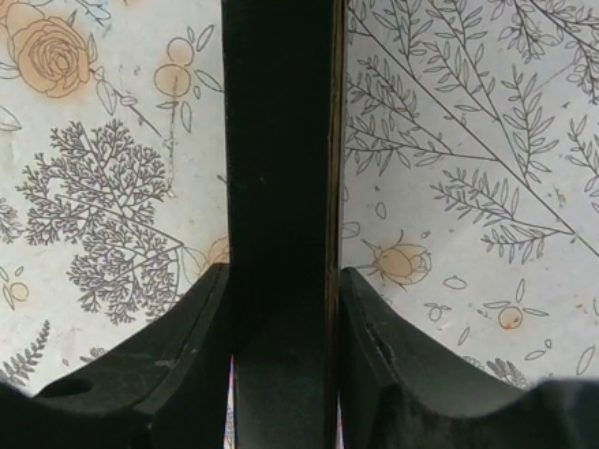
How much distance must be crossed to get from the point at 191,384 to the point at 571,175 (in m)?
0.176

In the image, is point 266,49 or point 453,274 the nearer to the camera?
point 266,49

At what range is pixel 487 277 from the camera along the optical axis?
22.0 centimetres

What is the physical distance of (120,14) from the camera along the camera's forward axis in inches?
7.72

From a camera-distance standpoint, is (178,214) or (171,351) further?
(178,214)

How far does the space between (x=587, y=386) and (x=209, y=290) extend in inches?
3.76

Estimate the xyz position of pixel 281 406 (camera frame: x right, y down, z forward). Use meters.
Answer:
(-0.004, 0.042, 0.140)

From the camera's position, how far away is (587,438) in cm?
3.2

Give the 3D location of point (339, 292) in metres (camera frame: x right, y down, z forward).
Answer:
(0.009, 0.015, 0.131)

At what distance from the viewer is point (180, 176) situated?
0.211 meters

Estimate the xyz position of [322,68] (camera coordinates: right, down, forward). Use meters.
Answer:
(0.005, -0.031, 0.118)

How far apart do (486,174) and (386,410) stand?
0.526 feet

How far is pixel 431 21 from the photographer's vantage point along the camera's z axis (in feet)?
0.640

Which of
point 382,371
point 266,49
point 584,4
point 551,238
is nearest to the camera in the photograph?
point 382,371

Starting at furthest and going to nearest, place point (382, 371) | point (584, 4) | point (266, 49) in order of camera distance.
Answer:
point (584, 4)
point (266, 49)
point (382, 371)

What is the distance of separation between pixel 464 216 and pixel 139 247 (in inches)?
4.71

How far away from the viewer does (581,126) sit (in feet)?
0.668

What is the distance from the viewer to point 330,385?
0.449ft

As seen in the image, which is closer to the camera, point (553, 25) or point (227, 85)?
point (227, 85)

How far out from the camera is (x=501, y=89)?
0.658ft

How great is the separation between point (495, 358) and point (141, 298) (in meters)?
0.138

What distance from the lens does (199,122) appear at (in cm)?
20.6

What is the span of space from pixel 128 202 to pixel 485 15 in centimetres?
14.0
